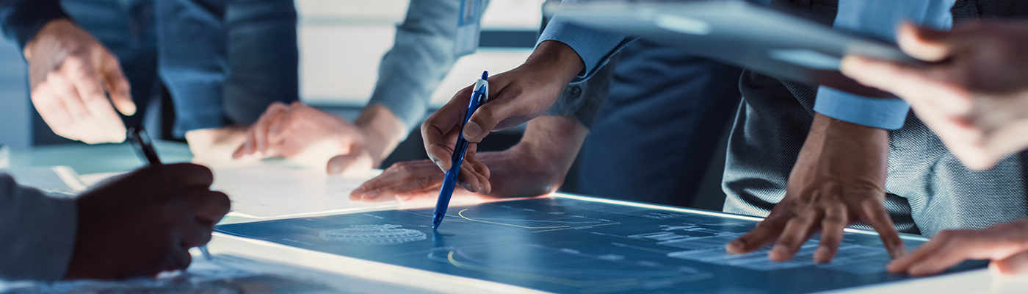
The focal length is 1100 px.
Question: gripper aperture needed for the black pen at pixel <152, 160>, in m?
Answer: About 0.010 m

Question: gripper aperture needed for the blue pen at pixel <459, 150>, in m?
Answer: About 0.011 m

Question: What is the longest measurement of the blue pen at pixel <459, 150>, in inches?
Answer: About 5.5 in

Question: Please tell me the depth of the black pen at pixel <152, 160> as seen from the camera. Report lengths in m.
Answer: About 0.821 m

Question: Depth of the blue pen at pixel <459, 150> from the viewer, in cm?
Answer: About 94.2 cm

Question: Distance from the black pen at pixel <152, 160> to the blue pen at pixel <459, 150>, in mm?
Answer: About 253 mm

